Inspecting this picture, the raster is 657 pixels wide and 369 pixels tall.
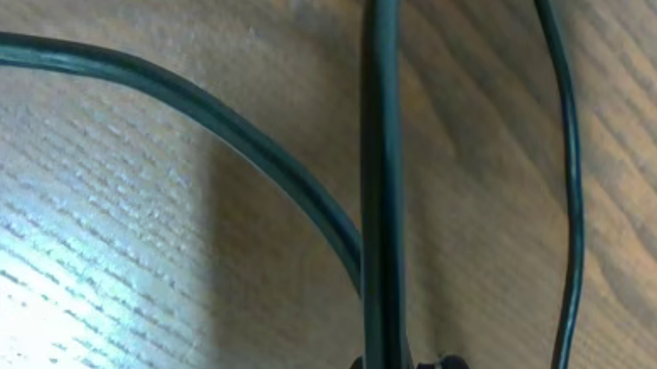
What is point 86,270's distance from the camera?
141 millimetres

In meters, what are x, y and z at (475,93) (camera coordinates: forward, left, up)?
(0.158, -0.044, 0.027)

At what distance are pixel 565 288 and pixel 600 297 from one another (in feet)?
0.049

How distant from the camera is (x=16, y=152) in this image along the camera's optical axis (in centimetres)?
13.6

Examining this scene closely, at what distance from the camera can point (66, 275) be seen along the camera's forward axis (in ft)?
0.459

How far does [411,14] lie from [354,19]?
0.66 inches

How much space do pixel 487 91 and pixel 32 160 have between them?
0.119 meters

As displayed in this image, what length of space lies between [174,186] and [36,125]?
3.3 centimetres

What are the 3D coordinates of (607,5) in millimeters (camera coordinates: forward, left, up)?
(165, -89, 58)

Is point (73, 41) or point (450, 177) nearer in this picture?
point (73, 41)

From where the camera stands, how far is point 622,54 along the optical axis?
0.548ft

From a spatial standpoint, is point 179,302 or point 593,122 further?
point 593,122

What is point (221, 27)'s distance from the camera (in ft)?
0.470

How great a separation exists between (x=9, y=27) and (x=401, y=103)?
94 mm

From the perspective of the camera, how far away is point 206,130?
0.472 ft

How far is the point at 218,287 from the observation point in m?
0.147

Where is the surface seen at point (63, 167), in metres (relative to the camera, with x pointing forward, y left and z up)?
(0.138, 0.061, 0.004)

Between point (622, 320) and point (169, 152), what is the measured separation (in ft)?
0.500

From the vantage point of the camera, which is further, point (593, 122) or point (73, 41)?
point (593, 122)

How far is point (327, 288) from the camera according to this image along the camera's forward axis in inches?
6.00

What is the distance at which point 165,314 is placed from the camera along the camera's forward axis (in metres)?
0.145
